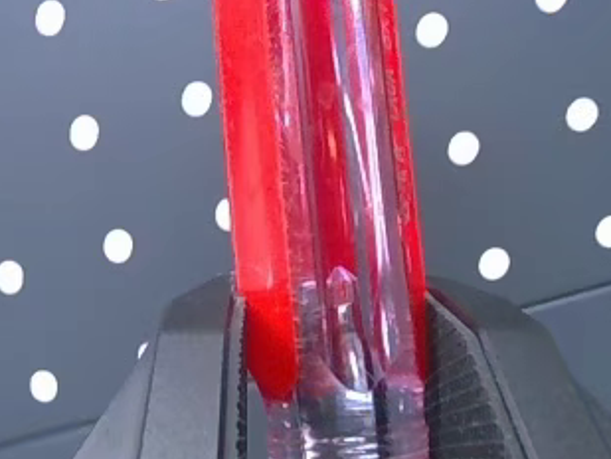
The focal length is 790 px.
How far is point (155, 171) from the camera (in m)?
0.158
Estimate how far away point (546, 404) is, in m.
0.071
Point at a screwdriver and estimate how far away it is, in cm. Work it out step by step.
Position in the image: (321, 194)
Edges: (238, 287), (421, 272)
Apparent size = √((421 − 238)² + (287 − 272)²) = 184 px
Physical size ≈ 2.2 cm
Depth = focal length × physical size / apparent size = 790 × 2.2 / 184 = 9.4 cm
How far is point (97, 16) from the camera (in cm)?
15.8
